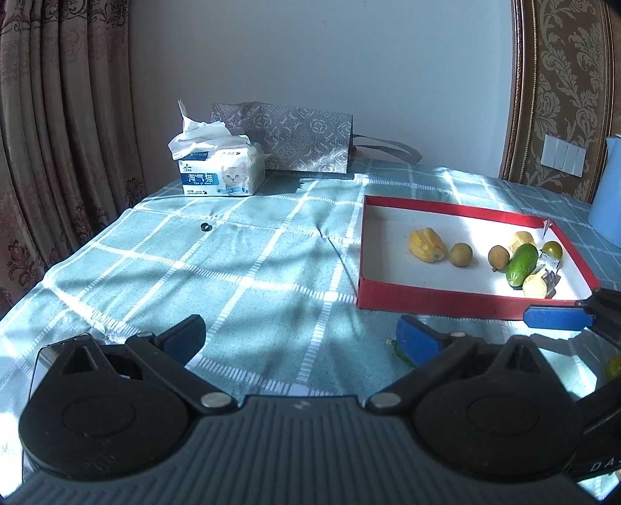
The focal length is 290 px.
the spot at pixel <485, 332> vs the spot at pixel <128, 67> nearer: the spot at pixel <485, 332>
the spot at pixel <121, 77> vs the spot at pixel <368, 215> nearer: the spot at pixel <368, 215>
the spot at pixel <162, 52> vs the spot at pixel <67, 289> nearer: the spot at pixel <67, 289>
